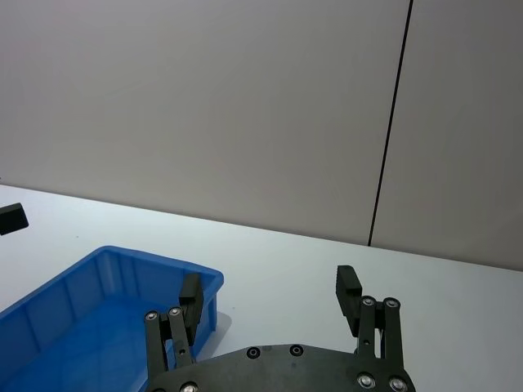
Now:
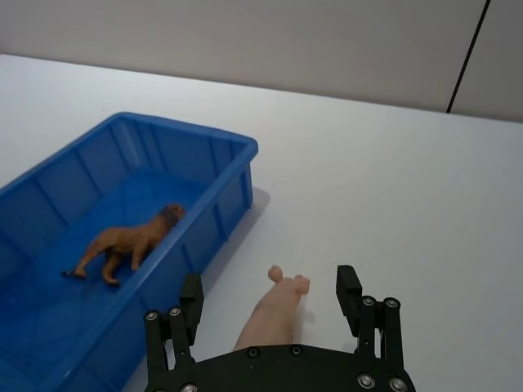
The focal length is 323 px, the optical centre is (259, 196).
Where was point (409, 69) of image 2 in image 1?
[336, 212]
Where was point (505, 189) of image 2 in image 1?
[414, 308]
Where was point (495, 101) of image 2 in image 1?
[400, 238]
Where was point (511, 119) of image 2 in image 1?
[414, 251]
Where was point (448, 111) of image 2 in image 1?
[369, 244]
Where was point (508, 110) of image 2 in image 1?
[410, 245]
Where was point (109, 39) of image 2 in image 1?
[90, 176]
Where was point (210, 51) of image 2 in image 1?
[179, 191]
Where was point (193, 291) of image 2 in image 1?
on the gripper
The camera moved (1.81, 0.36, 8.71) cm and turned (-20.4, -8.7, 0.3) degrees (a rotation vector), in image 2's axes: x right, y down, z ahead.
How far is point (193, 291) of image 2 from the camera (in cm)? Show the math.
Match in image 1: it moves with the camera, so can't triangulate
Depth by eye ≈ 16.0 cm
